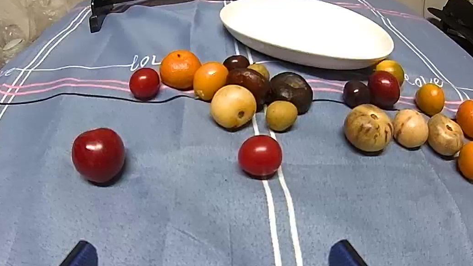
> Before the grasp: does the smaller glossy red fruit at (259, 154) fit within a 70 millimeters grip aperture? (yes/no)
yes
> Tell me the distance between the camera and the oval white ceramic plate. Use millimeters.
about 385 millimeters
> In this picture, how far from the camera is the dark red round fruit at (98, 152) in millimeters?
about 188 millimeters
